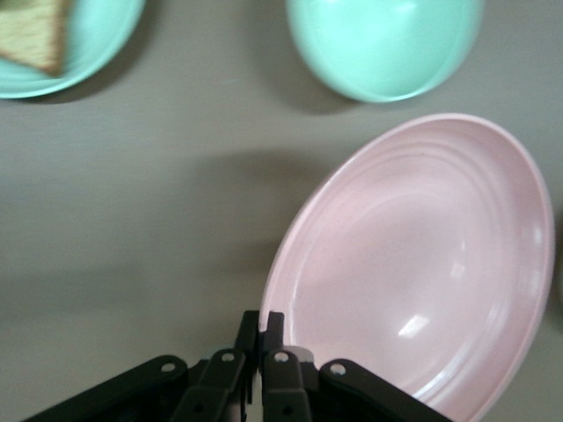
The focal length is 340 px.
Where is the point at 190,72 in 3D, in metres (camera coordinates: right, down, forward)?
(-0.075, -0.113, 0.270)

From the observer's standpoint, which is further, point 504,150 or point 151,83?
point 151,83

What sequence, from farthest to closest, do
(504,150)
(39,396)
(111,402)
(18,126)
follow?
(39,396) > (18,126) > (504,150) > (111,402)

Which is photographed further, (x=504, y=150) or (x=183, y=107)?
(x=183, y=107)

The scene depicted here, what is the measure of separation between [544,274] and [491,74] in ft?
0.666

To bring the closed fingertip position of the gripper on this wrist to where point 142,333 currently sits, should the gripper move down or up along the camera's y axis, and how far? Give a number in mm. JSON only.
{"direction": "down", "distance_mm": 44}

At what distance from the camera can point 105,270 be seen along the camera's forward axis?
0.942 ft

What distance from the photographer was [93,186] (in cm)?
27.3

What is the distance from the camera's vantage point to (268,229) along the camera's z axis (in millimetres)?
306

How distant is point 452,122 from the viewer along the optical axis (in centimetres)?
15.7

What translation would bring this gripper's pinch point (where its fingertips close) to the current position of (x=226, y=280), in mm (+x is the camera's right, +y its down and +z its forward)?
(-42, -3, 144)

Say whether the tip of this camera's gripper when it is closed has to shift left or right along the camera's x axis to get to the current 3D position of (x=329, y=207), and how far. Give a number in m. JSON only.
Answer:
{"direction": "right", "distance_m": 0.032}

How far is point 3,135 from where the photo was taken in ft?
0.836

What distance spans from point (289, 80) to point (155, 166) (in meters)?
0.132

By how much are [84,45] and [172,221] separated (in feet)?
0.477

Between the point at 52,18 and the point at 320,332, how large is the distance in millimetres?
269

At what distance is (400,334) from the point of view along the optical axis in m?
0.206

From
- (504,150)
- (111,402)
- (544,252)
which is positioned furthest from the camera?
(544,252)

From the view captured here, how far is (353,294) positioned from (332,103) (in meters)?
0.176

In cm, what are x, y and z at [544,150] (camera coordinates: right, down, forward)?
(26.4, -6.5, 34.2)

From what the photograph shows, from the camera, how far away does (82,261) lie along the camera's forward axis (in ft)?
0.927

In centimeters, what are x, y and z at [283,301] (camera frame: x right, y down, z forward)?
(0.0, 4.3, 16.9)

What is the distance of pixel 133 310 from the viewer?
0.298 m

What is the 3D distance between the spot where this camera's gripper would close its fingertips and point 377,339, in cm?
7.6

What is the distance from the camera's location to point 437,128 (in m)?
0.159

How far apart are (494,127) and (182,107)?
0.219m

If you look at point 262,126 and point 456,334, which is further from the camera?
point 262,126
